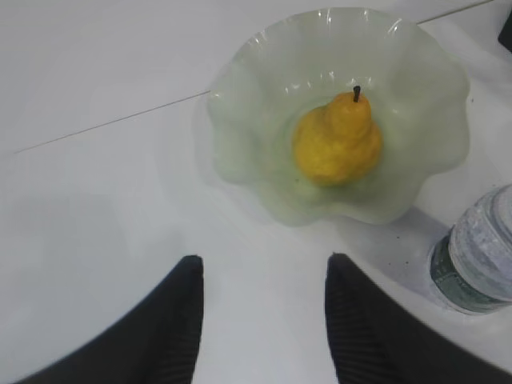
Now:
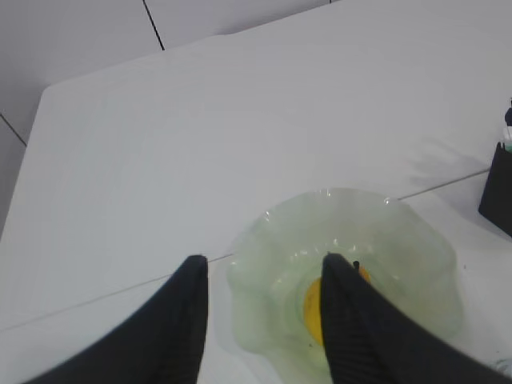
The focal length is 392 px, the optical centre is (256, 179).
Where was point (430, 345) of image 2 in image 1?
on the gripper
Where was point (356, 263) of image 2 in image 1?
[357, 89]
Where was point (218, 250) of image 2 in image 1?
[199, 84]
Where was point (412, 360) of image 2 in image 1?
on the gripper
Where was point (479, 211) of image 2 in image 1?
[499, 40]
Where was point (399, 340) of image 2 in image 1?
on the gripper
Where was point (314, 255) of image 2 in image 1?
[306, 90]
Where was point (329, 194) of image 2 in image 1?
[329, 19]
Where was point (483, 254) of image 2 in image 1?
[495, 87]
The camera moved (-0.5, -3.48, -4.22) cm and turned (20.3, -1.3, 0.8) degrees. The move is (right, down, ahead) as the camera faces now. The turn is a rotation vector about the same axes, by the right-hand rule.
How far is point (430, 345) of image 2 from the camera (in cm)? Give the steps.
Same point in image 1: it moves with the camera, so can't triangulate
Estimated depth ≈ 7.3 cm
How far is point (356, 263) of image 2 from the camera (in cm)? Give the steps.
Same point in image 1: (357, 89)
Lens distortion: small
With the camera's turn undone = (357, 89) rotated by (-20.3, 1.3, -0.8) degrees = (364, 228)
Disparity in y = 228 − 263 = -35 px
Pixels from centre = 228 − 179 = 49 px
Depth = (focal length × move down − pixels from centre × move ahead) ÷ disparity = (392 × (-3.48) − 49 × (-4.22)) ÷ (-35) = (-1364.16 − (-206.78)) ÷ (-35) = -1157.38 ÷ (-35) = 33.1 cm
